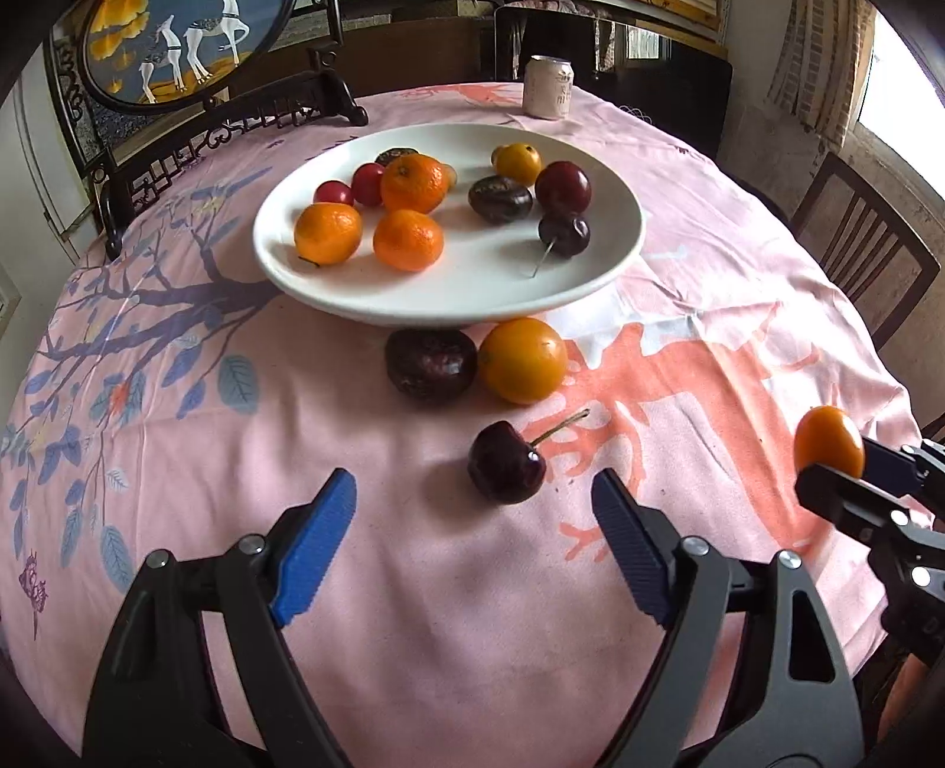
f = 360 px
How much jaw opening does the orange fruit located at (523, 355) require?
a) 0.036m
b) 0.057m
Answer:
a) 0.036m
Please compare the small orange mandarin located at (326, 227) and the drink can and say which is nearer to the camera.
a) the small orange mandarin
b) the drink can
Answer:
a) the small orange mandarin
